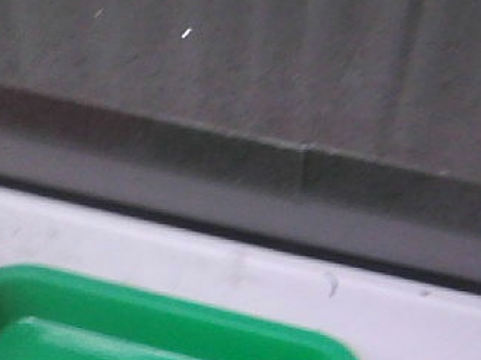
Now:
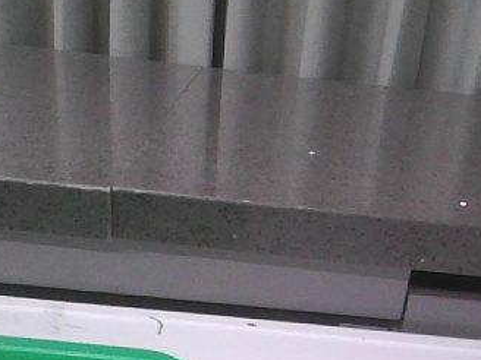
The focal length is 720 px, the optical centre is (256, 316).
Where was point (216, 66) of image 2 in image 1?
out of view
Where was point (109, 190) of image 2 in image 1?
[303, 149]
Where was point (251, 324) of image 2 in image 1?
[427, 292]
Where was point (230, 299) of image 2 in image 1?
[409, 261]
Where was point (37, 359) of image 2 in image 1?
[219, 330]
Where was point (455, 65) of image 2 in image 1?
out of view
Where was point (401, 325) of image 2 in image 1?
out of view
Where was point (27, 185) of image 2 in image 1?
[222, 135]
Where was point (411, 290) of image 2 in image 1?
out of view
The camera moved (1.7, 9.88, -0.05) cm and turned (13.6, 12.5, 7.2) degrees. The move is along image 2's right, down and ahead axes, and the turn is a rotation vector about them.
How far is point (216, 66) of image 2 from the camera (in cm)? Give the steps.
Match in image 1: out of view, so can't triangulate
Depth by eye ≈ 101.5 cm
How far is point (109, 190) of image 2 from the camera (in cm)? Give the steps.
Match in image 1: (303, 149)
Lens distortion: small
Corrected for the turn = (303, 149) rotated by (-13.6, -12.5, -7.2) degrees = (135, 327)
Parallax in y = 327 − 190 = 137 px
Pixels from centre = 327 − 316 = 11 px
Depth = (focal length × move down − pixels from centre × move ahead) / parallax = (720 × 9.88 − 11 × (-0.05)) / 137 = (7113.6 − (-0.55)) / 137 = 7114.15 / 137 = 51.9 cm
